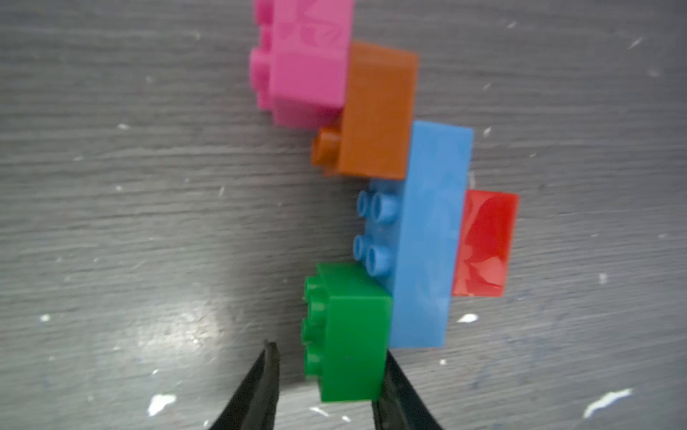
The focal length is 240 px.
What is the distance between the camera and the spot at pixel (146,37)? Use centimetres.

7.6

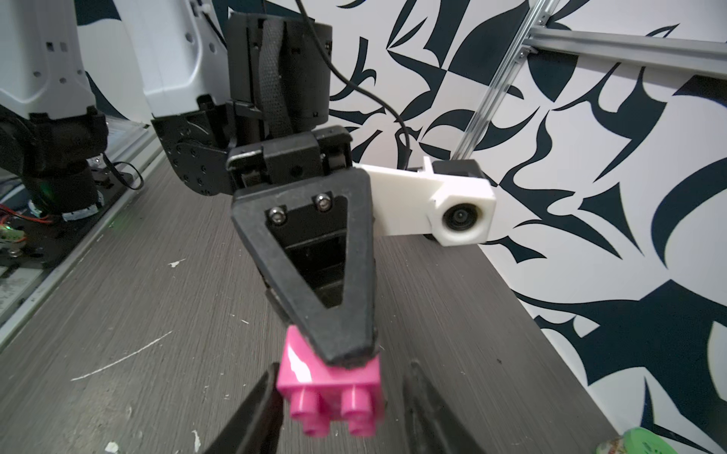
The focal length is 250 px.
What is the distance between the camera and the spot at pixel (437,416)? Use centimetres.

6.9

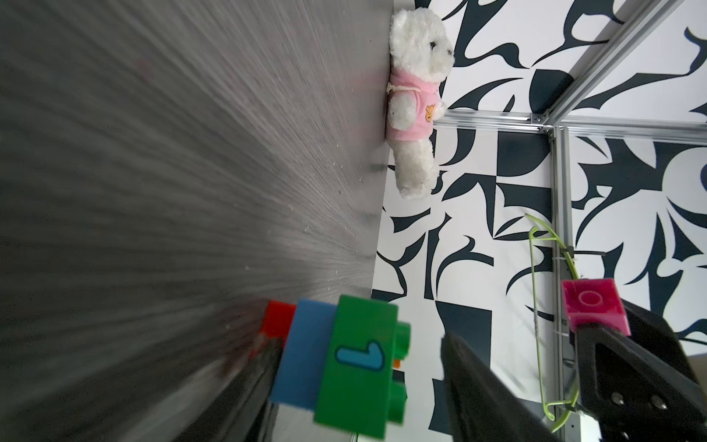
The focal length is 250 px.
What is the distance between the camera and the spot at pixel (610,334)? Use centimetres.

16.8

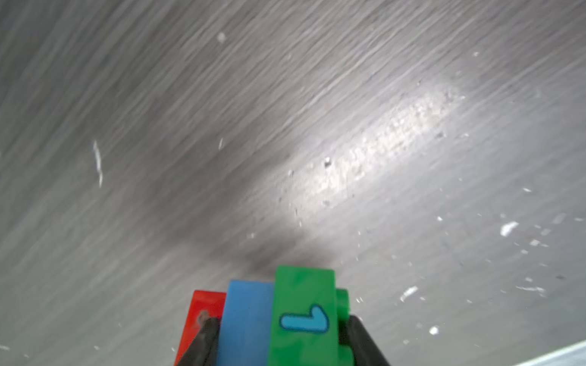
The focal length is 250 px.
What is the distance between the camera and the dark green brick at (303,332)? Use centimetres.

7.2

